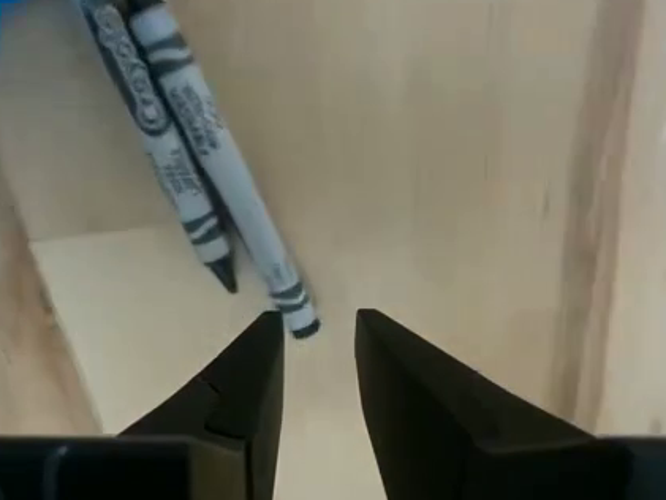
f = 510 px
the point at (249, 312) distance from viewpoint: 13.3 centimeters
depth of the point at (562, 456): 4.6 centimeters
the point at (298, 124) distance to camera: 11.3 centimeters
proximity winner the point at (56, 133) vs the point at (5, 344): the point at (56, 133)
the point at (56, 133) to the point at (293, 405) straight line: 9.6 centimeters
